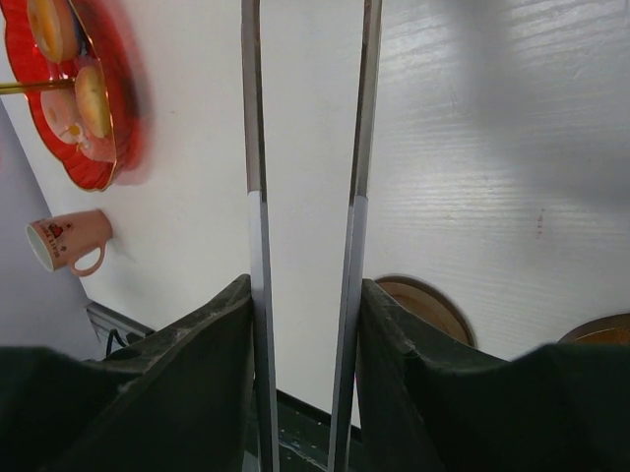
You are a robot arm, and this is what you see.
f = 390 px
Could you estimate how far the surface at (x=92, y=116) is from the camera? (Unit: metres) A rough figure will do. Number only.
0.35

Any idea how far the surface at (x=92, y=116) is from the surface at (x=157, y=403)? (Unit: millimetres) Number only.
369

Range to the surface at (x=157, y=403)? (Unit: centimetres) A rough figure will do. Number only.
5

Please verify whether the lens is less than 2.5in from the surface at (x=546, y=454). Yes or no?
Yes

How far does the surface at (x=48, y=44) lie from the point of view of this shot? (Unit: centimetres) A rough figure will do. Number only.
37

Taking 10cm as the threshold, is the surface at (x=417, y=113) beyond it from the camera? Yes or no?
Yes

